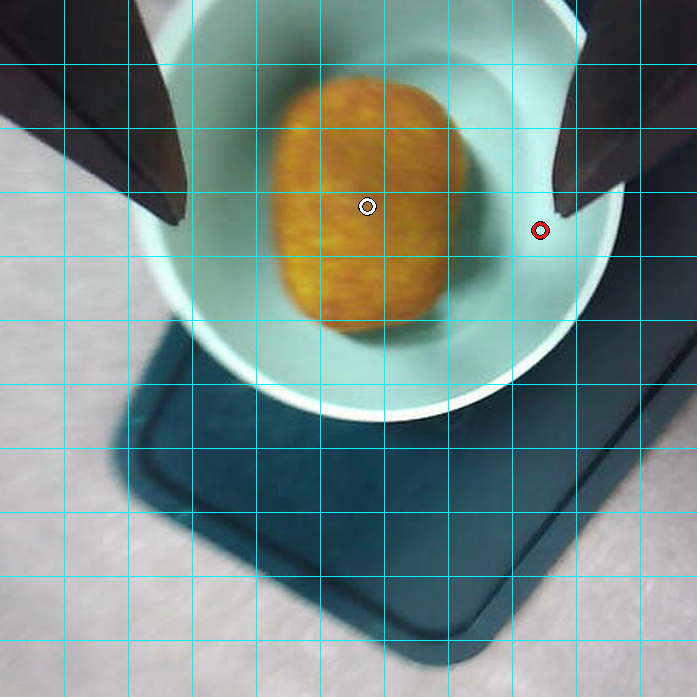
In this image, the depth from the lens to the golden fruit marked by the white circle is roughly 18.9cm.
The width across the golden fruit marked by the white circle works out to 5.2cm.
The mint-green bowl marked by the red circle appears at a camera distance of 21.1cm.
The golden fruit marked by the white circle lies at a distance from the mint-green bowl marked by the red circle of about 5.5cm.
